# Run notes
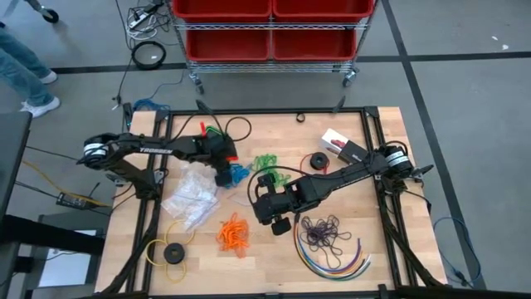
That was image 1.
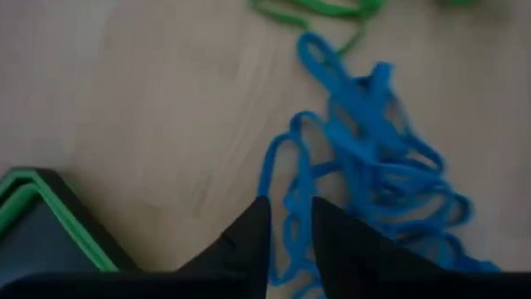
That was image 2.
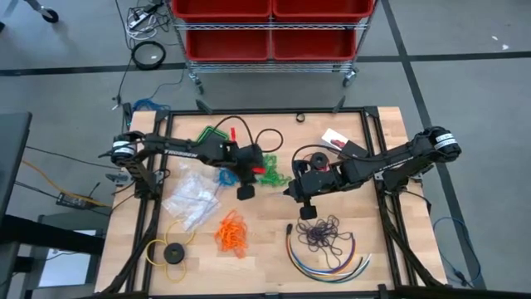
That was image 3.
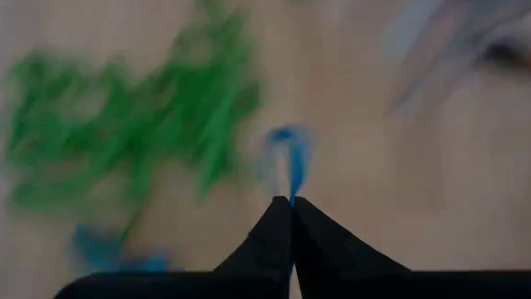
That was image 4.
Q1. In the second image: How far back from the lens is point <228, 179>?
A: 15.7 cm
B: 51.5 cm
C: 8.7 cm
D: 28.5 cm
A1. A

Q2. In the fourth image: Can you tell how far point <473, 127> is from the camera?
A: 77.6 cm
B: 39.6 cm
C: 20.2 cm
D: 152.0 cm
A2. C

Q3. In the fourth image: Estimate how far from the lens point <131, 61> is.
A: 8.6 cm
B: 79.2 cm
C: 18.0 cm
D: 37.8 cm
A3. C

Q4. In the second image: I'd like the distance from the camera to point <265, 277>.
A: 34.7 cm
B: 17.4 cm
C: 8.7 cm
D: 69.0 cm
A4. C

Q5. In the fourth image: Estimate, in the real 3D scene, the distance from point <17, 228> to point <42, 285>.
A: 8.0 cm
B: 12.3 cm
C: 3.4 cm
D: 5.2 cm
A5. C

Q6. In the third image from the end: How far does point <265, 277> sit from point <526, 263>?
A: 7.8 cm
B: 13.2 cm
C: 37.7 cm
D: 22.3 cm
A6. B

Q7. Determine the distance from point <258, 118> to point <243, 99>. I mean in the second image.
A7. 1.4 cm

